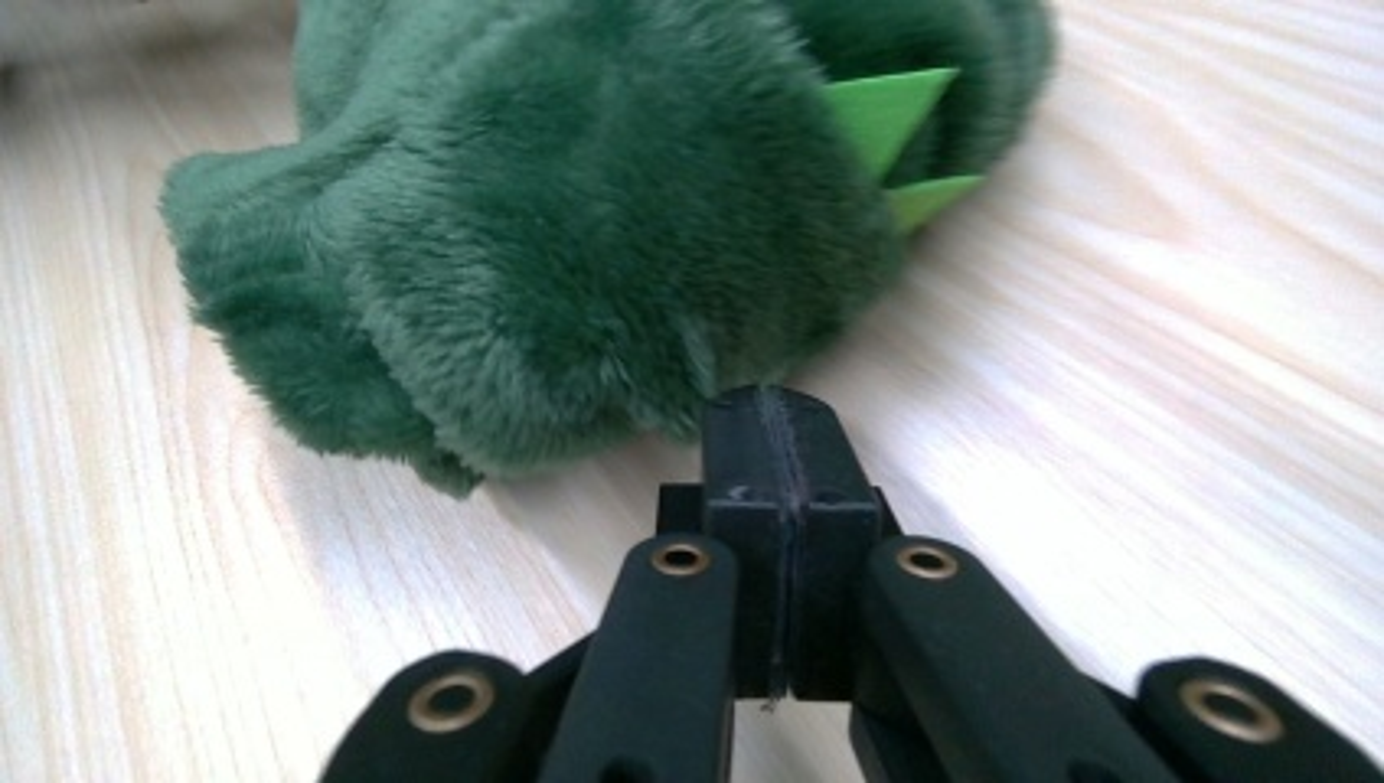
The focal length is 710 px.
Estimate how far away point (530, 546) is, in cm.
13.1
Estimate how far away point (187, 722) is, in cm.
12.7
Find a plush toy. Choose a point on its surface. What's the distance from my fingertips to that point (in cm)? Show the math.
Where the fingertips would meet: pixel (747, 432), depth: about 11.2 cm
Plush toy: pixel (572, 210), depth: about 10.6 cm
Forward = object depth - fingertip depth = 10.6 - 11.2 = -0.6 cm
Right of the fingertips: about -2.6 cm
Down from the fingertips: about -3.4 cm
Total distance = sqrt(forward^2 + right^2 + down^2) = sqrt((-0.6)^2 + (-2.6)^2 + (-3.4)^2) = 4.3 cm
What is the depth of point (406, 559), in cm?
13.4
